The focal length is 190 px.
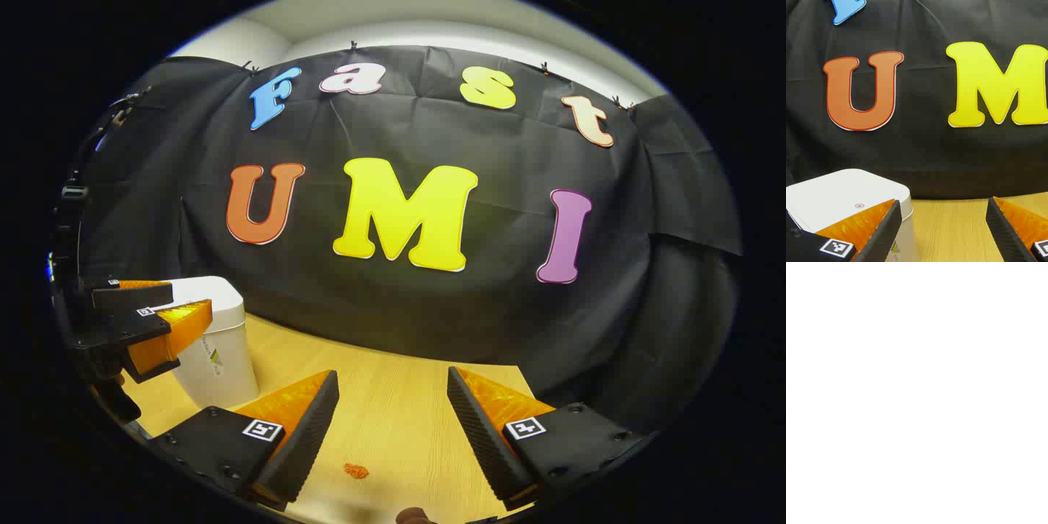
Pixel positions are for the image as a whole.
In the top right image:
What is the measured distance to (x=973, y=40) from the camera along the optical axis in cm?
51.1

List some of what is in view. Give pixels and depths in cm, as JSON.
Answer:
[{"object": "wooden table", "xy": [949, 236], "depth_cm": 46.5}, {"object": "white garbage bin", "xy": [845, 194], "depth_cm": 28.0}]

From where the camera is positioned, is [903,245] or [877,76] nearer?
[903,245]

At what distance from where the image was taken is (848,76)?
62.3cm

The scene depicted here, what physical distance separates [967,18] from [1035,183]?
0.722m

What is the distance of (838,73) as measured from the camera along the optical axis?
62.9 centimetres

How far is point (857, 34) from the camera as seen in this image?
615 millimetres

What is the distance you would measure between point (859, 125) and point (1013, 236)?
0.609 metres

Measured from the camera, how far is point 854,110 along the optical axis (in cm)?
62.6

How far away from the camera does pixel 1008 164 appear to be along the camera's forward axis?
564 mm

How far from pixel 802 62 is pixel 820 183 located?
647 mm

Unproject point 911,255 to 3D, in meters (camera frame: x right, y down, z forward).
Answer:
(-0.026, 0.285, 0.302)

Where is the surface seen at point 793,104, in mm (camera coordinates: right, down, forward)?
(-529, -118, 664)

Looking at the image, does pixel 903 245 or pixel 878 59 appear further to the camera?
pixel 878 59

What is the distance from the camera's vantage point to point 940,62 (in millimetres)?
550

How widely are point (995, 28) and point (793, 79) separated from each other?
2.709 feet

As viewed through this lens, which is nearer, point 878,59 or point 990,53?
point 990,53

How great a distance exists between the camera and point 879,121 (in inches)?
24.09
